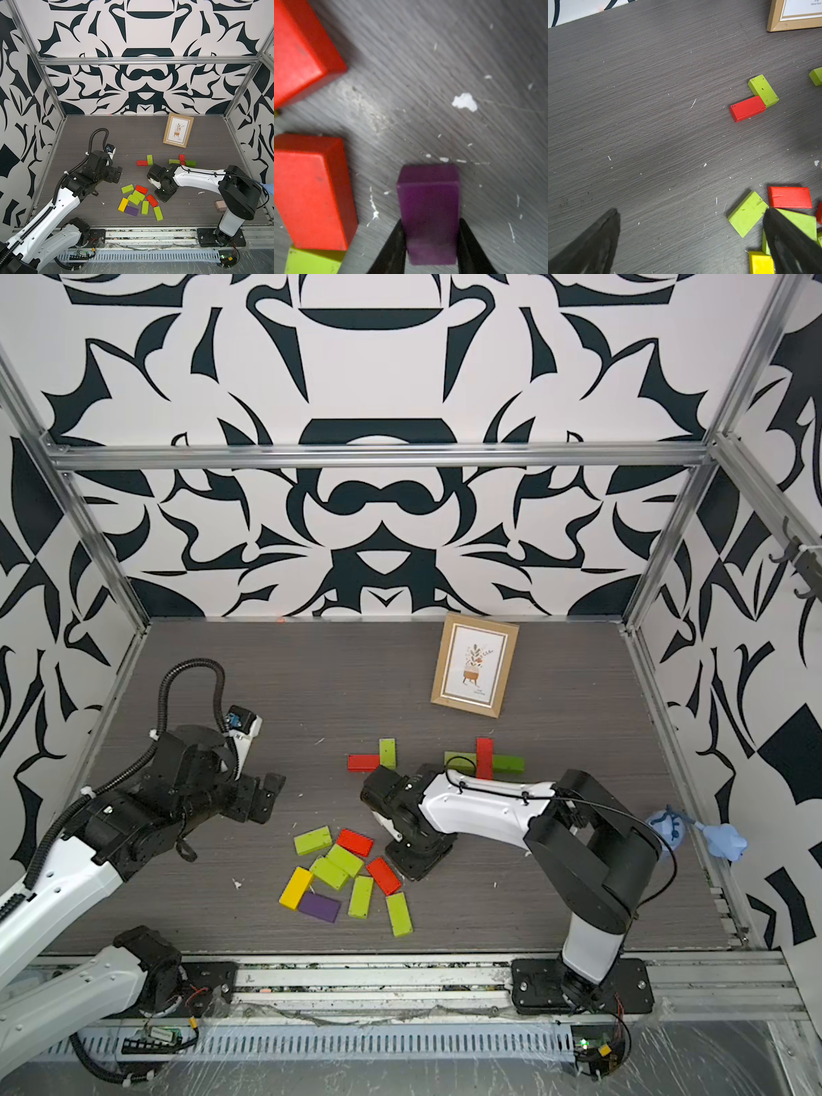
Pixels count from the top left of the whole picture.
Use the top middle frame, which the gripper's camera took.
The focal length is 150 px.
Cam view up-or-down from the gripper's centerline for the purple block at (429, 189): up
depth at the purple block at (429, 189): 69 millimetres
